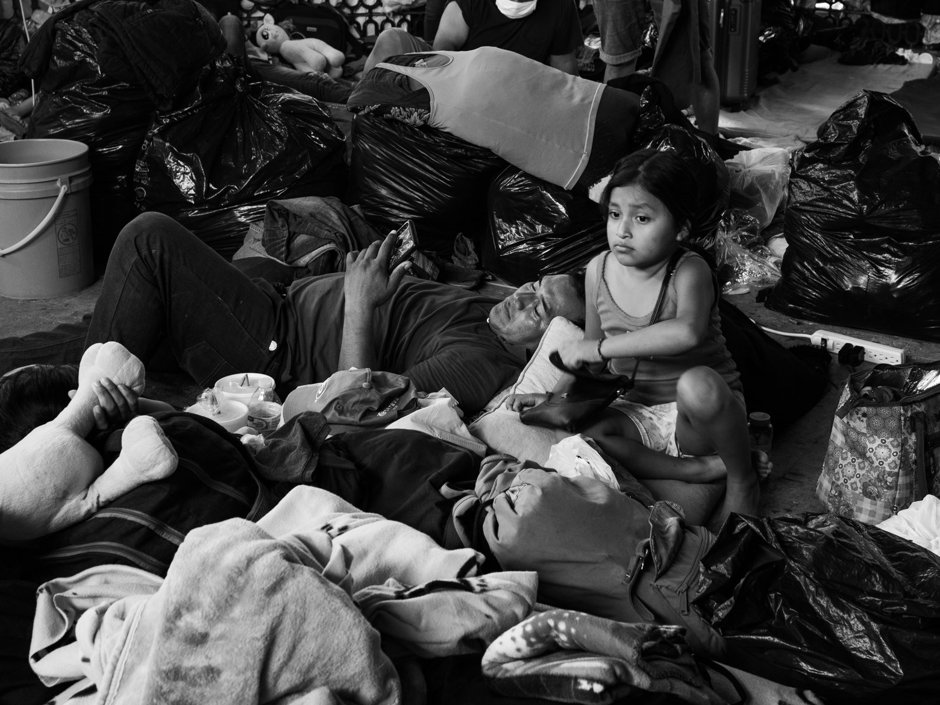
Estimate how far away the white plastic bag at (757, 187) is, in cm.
519.9
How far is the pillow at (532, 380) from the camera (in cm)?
316.6
